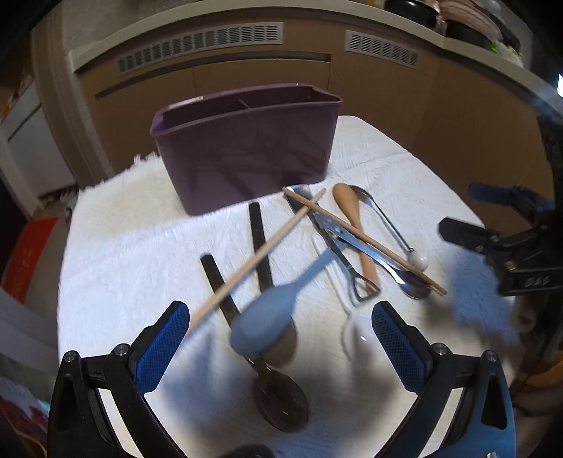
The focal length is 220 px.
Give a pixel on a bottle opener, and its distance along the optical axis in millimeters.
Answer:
(362, 287), 181 millimeters

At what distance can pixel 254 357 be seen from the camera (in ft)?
0.467

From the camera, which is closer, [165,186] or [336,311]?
[336,311]

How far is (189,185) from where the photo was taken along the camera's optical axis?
7.68 inches

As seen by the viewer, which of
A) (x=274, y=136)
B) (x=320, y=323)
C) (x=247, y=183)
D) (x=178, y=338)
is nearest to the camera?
(x=178, y=338)

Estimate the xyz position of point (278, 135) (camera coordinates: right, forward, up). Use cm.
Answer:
(-0.2, 19.0, 10.0)

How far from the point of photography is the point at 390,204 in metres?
0.246

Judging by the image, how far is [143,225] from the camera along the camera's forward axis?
0.219 metres

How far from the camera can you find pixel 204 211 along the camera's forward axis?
22.8 cm

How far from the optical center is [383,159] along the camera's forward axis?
308 millimetres

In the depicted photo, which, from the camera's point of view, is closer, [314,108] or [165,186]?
[314,108]

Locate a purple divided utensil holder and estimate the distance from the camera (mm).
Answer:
(246,148), 189 mm

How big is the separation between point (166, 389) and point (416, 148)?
40.99 inches

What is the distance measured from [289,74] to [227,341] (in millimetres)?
728

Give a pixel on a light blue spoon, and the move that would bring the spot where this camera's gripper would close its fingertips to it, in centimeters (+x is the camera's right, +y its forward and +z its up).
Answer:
(267, 321), offset (-0.9, 1.5, -2.2)

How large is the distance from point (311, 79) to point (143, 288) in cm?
72.7

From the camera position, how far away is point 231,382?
0.435 ft

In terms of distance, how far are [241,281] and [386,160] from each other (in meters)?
0.290

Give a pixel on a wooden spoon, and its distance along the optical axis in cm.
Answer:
[352,215], 22.5 cm

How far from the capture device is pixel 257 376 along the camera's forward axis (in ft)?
0.445

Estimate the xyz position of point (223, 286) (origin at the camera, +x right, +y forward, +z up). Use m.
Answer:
(-0.048, 0.175, -0.040)
